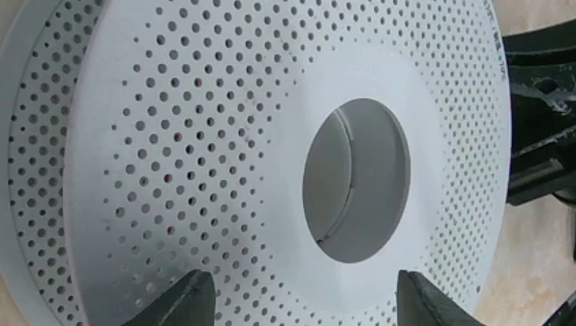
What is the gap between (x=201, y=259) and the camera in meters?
0.153

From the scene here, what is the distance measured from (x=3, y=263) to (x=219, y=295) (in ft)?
0.244

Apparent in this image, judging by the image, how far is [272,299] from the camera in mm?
171

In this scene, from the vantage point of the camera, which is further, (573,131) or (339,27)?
(573,131)

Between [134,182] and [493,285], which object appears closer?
[134,182]

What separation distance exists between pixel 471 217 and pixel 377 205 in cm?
5.4

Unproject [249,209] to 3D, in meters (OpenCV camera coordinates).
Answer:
(-0.011, 0.013, 0.163)

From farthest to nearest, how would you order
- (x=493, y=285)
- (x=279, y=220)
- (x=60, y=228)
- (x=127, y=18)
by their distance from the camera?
1. (x=493, y=285)
2. (x=60, y=228)
3. (x=279, y=220)
4. (x=127, y=18)

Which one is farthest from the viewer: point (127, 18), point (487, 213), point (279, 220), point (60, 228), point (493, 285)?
point (493, 285)

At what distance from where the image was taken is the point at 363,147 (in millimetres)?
212

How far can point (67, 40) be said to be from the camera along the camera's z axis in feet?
0.622

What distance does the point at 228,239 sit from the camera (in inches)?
6.25

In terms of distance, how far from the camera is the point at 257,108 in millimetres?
162

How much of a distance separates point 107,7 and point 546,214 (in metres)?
0.406

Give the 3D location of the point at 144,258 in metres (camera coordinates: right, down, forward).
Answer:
(-0.034, 0.023, 0.141)

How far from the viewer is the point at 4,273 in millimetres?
184

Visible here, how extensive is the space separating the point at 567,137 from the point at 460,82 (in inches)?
2.69

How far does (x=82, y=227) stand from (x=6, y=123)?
0.227 ft

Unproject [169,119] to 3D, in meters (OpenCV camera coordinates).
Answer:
(-0.028, -0.010, 0.143)

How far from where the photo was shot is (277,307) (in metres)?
0.173

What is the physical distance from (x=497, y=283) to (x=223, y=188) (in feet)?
1.020

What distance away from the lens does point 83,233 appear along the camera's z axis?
0.131 m
